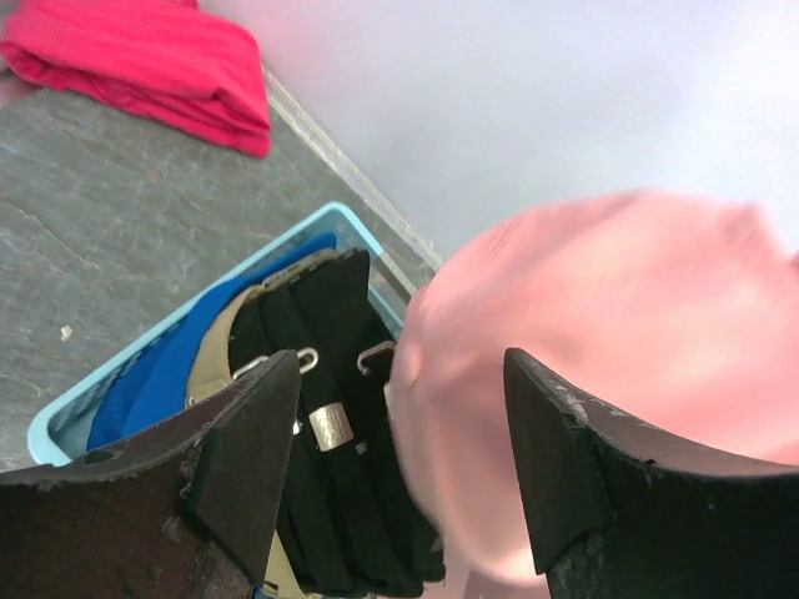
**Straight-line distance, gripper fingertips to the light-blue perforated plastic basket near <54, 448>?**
The gap is 21 cm.

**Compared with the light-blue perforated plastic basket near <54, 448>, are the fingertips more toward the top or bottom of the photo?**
The fingertips are nearer the top of the photo than the light-blue perforated plastic basket near <54, 448>.

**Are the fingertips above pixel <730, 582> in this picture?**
Yes.

